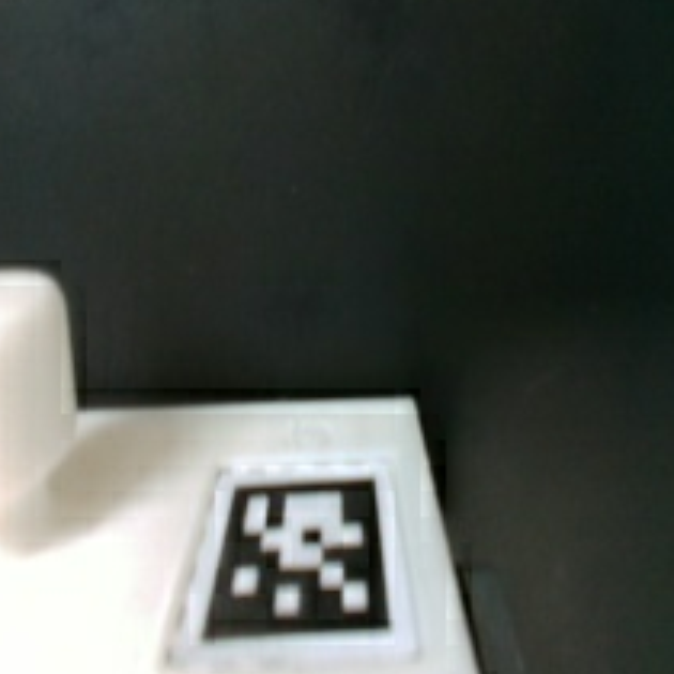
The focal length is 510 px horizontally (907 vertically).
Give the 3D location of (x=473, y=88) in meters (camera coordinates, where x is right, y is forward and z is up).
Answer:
(0.024, 0.089, 0.025)

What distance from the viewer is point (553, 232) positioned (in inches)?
3.65

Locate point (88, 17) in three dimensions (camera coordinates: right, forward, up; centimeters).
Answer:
(-4.2, 8.7, 3.0)

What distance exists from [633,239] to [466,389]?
0.03m

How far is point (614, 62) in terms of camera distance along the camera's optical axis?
8.8cm

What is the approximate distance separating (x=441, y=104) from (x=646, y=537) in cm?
6.6

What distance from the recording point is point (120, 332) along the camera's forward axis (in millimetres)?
96

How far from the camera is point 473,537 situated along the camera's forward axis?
4.05 inches

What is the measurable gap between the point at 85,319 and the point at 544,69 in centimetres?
8.7

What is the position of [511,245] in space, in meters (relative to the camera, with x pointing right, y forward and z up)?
(0.032, 0.093, 0.010)

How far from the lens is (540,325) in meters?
0.10

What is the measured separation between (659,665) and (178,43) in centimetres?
12.0

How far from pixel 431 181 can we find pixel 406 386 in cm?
2.3

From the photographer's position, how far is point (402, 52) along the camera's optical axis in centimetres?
8.7

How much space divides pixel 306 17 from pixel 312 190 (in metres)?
0.02

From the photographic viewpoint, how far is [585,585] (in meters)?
0.10

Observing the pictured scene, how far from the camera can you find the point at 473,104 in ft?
0.29

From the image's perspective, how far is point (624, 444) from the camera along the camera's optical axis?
100 millimetres
